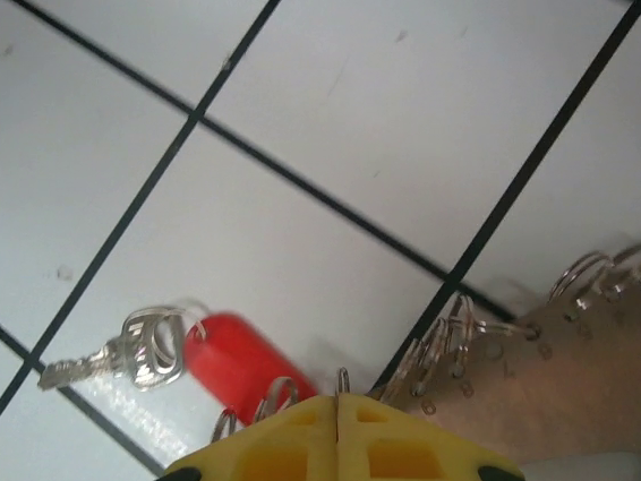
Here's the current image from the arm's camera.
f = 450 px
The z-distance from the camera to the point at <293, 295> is 5.4 inches.
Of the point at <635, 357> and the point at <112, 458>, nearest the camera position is the point at <635, 357>.
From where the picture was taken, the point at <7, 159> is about 6.4 inches away.
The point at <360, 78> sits 5.7 inches from the camera.
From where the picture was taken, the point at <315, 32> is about 5.9 inches away.
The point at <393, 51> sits 5.7 inches from the camera.
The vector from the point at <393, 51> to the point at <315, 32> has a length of 1.1 inches.
